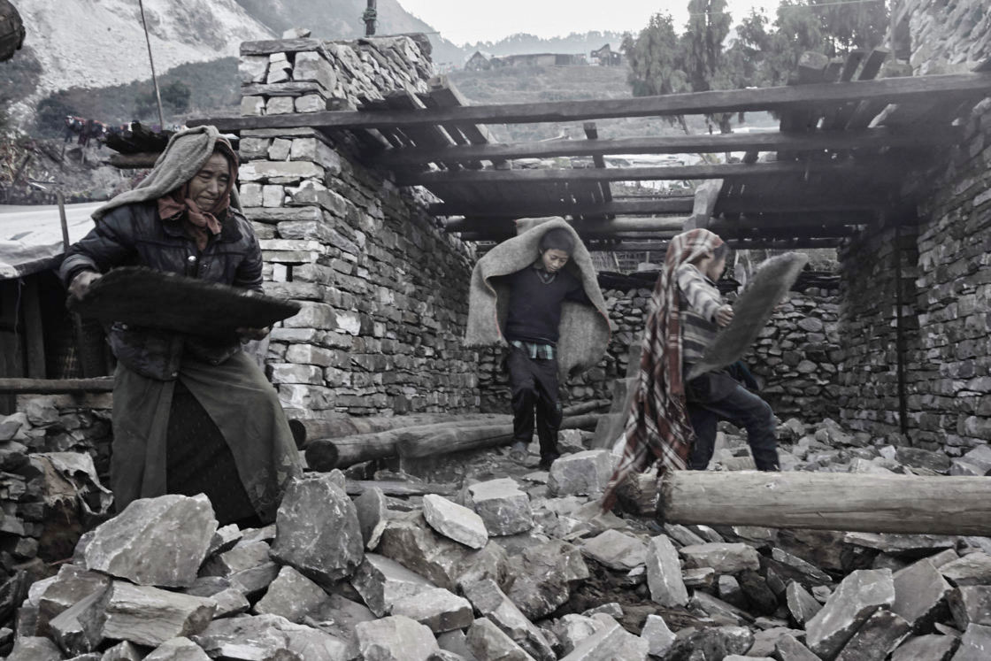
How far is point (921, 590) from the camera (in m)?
2.34
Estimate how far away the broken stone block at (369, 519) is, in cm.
260.7
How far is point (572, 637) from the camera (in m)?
2.28
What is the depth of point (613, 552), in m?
2.90
